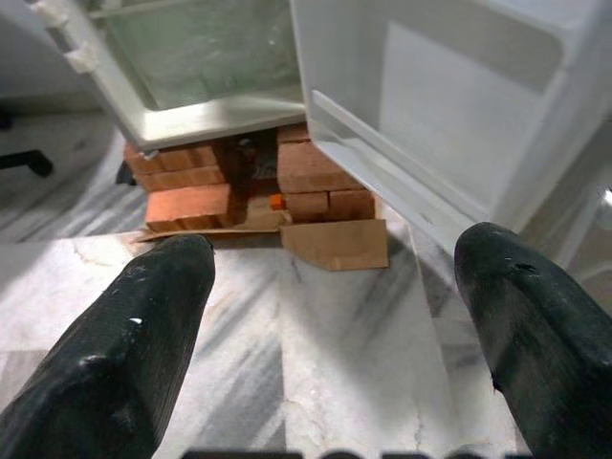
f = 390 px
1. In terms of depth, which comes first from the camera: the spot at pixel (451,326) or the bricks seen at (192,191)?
the spot at pixel (451,326)
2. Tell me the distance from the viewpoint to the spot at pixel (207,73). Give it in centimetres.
79.7 cm
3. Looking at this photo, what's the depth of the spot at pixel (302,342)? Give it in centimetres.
79.4 cm
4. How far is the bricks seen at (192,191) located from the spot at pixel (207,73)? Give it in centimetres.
27.8 cm
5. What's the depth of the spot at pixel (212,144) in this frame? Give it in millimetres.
848 mm
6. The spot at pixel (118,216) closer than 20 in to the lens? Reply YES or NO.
NO
